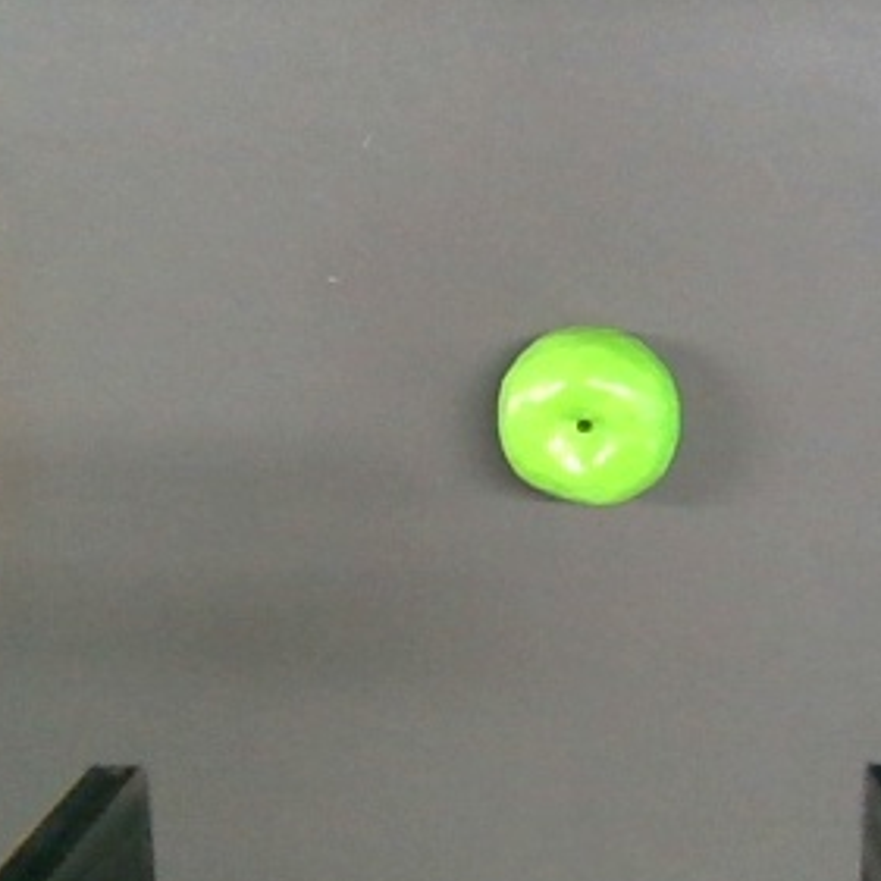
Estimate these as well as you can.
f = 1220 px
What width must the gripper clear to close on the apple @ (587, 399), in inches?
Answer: Somewhere near 2.9 inches.
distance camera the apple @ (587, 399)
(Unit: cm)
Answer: 48.5 centimeters, roughly.
